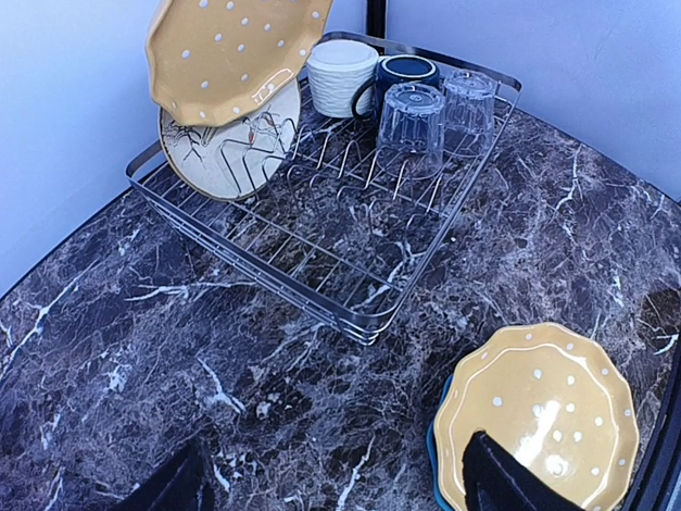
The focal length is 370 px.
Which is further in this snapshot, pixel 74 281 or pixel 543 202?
pixel 543 202

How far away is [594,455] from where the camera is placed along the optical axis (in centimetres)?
23.6

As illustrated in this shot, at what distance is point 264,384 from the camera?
31.7 centimetres

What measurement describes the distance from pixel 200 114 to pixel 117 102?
8.57 inches

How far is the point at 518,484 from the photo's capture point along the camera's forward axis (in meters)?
0.062

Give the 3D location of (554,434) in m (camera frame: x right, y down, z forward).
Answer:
(0.179, 0.147, 0.250)

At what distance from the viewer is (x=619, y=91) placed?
1.549ft

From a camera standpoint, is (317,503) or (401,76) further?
(401,76)

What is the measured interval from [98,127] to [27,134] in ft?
0.341

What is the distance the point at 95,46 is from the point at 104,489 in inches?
19.81

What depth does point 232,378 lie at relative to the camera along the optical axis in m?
0.320

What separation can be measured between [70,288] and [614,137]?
0.890 m

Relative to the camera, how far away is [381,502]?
25.3 cm

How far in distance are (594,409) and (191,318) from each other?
1.301 ft

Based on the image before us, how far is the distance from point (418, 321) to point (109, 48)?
50.0 cm

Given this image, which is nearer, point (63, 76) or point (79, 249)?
point (63, 76)

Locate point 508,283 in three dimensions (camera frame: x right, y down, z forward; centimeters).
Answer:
(18.0, 2.9, 37.0)

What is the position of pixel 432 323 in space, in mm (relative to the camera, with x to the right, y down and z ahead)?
(89, 65, 348)

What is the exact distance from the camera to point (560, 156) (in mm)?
498

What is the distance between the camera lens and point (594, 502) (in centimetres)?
20.9

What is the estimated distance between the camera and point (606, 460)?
0.756 ft

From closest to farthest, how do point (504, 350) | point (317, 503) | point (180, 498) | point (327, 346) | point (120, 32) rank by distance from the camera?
point (180, 498)
point (317, 503)
point (504, 350)
point (327, 346)
point (120, 32)

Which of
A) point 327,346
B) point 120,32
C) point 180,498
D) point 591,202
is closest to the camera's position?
point 180,498
